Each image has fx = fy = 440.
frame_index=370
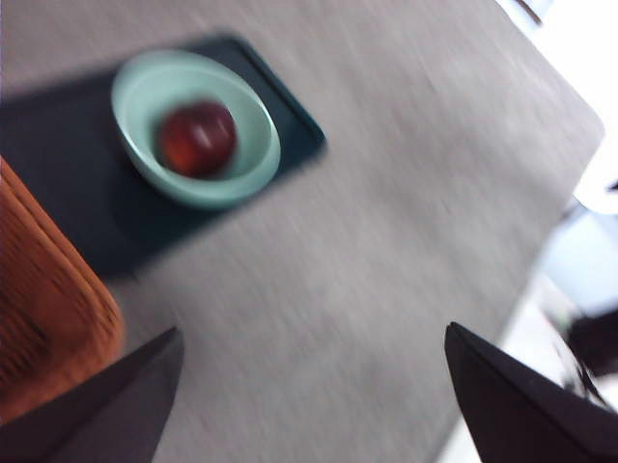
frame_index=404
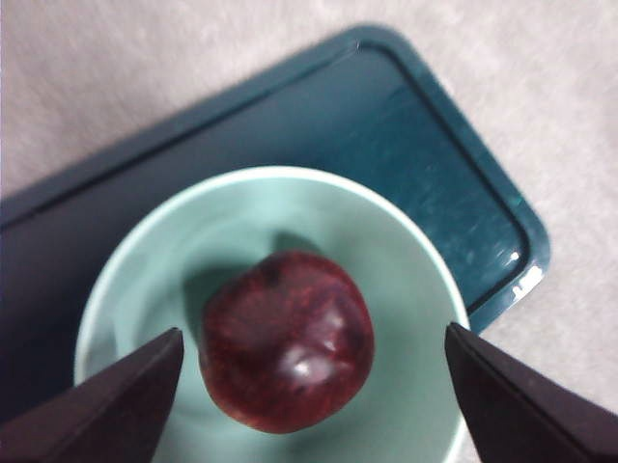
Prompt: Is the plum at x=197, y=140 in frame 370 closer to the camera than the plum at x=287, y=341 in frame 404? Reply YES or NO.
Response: NO.

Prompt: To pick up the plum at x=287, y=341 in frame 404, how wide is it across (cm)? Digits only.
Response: 6.1

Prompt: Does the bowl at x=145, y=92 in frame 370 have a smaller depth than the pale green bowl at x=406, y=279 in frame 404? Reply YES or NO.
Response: NO.

